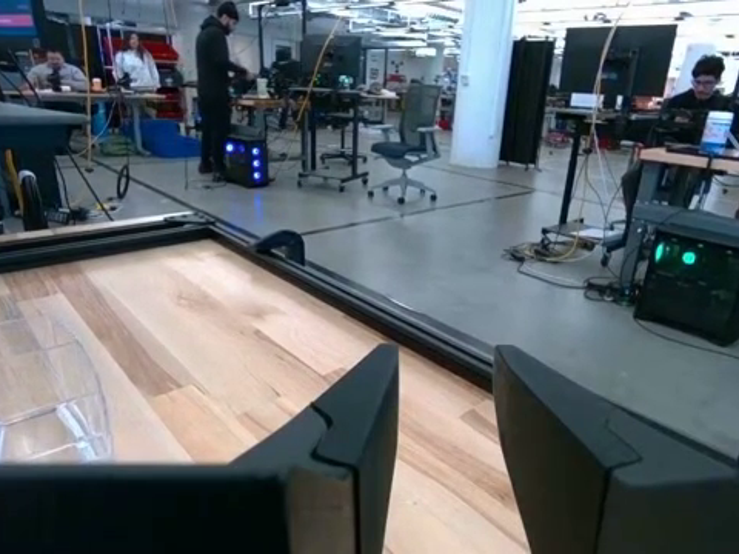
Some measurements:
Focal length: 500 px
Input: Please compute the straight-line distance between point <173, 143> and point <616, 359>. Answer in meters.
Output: Around 5.331 meters
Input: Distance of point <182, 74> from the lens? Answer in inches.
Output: Around 217.7 inches
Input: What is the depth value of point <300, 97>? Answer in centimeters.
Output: Around 526.9 centimeters
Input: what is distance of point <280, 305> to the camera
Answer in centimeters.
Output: Around 58.6 centimeters
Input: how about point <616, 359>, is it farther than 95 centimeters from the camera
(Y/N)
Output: Y
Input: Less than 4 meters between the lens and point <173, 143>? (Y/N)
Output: N
